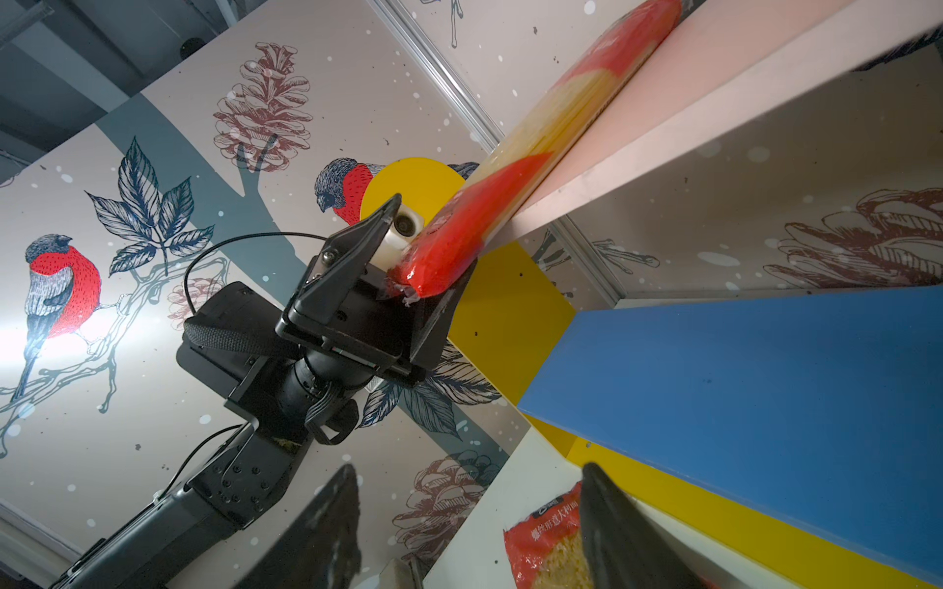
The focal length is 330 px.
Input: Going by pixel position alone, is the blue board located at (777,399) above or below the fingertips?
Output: The blue board located at (777,399) appears above the fingertips in the shot.
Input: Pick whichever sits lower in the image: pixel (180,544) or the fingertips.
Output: In the image, pixel (180,544) appears lower than the fingertips.
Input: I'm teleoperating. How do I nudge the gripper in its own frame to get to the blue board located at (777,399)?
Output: The gripper should go 0.256 metres to the right, 0.111 metres down and 0.148 metres forward.
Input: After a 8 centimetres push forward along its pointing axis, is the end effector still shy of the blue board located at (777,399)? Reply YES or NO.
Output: YES.
